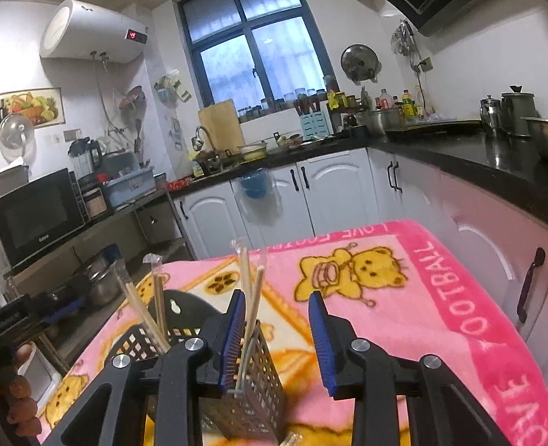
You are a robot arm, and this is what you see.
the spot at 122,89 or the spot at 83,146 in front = The spot at 83,146.
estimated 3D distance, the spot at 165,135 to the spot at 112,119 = 0.47 metres.
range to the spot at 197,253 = 1.65 metres.
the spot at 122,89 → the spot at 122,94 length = 0.04 metres.
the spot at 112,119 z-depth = 1.43 metres.
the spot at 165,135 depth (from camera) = 1.70 metres.
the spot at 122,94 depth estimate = 1.51 metres.
